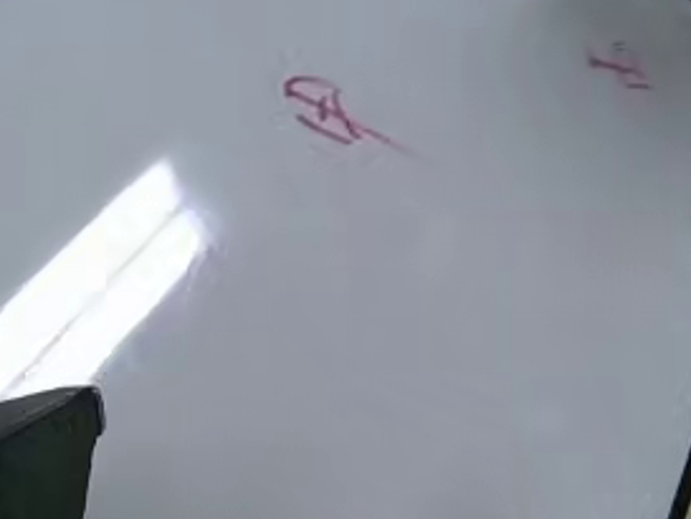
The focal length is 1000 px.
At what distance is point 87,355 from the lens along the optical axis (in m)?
0.18

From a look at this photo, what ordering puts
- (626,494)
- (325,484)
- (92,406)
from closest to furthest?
(92,406) < (325,484) < (626,494)

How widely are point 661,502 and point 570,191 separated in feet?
0.27

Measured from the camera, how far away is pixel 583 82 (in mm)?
286

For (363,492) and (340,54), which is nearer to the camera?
(363,492)

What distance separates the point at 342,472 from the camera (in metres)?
0.19

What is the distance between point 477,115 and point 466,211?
3.1 centimetres

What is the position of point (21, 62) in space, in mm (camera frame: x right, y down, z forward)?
(-64, -39, 200)

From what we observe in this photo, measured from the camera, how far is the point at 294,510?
7.22 inches

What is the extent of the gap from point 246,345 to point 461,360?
51 millimetres

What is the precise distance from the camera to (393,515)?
0.19 m

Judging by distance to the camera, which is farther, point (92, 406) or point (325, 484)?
point (325, 484)

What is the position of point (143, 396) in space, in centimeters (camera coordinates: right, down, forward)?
(-3.7, 2.5, 18.0)

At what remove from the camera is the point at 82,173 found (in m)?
0.20

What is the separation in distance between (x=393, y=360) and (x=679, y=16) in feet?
0.60

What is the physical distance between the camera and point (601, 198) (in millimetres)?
266

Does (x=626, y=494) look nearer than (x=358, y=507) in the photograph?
No

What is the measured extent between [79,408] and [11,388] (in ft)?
0.24

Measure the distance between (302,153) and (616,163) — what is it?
0.10 m

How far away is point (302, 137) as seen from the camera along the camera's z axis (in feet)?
0.75

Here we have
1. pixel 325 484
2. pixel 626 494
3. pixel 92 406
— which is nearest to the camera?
pixel 92 406

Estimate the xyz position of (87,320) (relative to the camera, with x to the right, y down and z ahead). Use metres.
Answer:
(-0.047, 0.011, 0.182)

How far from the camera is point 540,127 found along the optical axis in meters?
0.27
